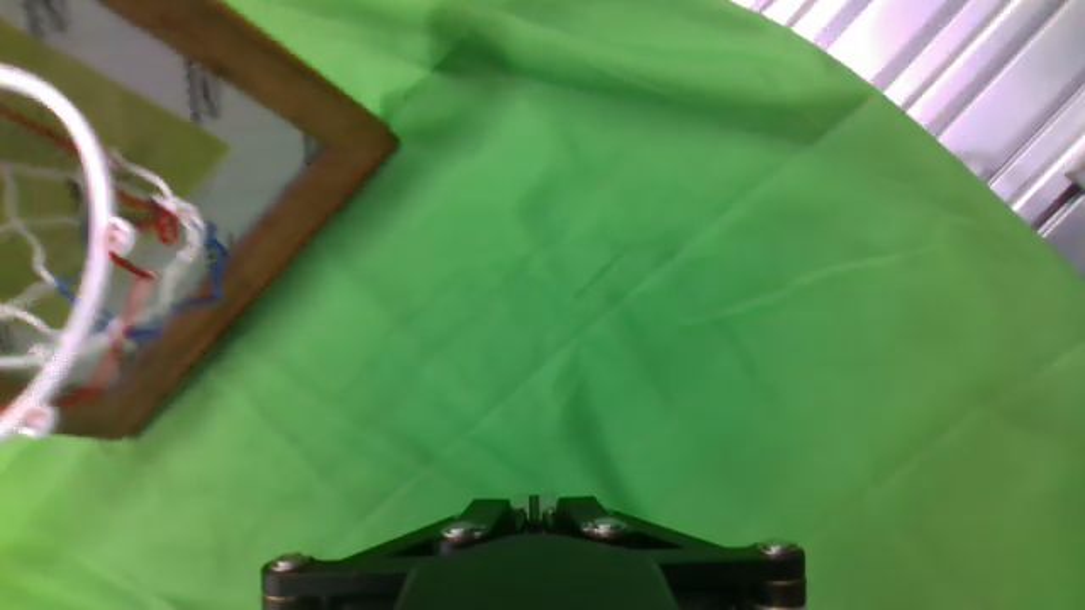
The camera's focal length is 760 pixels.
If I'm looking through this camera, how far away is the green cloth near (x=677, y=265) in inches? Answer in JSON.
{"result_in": 16.9}
